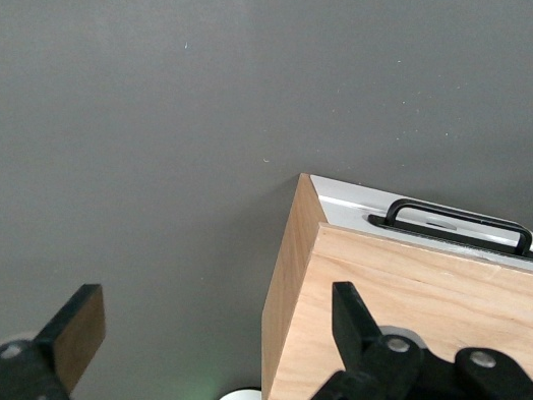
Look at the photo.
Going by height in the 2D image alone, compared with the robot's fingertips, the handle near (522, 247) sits higher.
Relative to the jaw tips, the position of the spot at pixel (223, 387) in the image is lower.
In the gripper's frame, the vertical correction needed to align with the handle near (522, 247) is 64 millimetres down.
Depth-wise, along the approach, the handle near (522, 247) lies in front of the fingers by 282 millimetres.
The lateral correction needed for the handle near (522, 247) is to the right.
